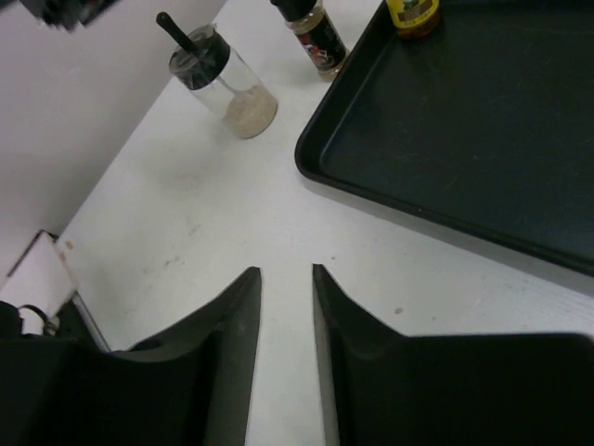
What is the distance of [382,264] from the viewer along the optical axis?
0.926 ft

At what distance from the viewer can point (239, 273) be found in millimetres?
355

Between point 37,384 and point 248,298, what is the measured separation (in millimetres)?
79

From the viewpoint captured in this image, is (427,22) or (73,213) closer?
(427,22)

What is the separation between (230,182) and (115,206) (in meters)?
0.23

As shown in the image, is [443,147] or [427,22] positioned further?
[427,22]

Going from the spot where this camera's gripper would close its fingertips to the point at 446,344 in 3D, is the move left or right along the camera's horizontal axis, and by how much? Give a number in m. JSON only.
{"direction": "right", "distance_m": 0.019}

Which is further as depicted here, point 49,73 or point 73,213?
point 73,213

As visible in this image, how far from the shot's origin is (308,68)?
42.7cm

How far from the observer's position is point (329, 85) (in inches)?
15.61

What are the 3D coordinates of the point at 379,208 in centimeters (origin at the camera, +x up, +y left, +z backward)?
(1.5, -6.7, -30.4)

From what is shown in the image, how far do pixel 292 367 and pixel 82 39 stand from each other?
0.58 m

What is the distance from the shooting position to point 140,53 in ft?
2.04

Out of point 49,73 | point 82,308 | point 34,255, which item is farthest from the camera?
point 34,255

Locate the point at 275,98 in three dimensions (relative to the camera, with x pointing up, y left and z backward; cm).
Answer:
(15.1, 2.8, -43.4)

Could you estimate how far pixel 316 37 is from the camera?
1.152 ft

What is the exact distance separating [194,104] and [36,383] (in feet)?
1.81

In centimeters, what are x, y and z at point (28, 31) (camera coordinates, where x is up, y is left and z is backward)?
(27.6, 38.3, -51.2)

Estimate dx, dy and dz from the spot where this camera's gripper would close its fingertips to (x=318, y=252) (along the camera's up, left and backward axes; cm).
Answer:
(-0.3, -2.3, -16.8)

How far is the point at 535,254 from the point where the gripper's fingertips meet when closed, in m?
0.16

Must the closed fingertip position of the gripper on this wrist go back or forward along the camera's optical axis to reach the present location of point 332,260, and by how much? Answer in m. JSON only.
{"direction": "forward", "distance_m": 0.158}

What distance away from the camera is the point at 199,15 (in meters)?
0.66

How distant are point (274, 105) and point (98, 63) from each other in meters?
0.36

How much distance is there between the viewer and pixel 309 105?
399 mm

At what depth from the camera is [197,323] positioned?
8.7 cm

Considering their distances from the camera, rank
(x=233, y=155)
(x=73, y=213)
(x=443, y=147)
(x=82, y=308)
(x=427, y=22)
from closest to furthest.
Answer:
1. (x=443, y=147)
2. (x=427, y=22)
3. (x=233, y=155)
4. (x=82, y=308)
5. (x=73, y=213)

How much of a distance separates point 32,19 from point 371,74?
0.49m
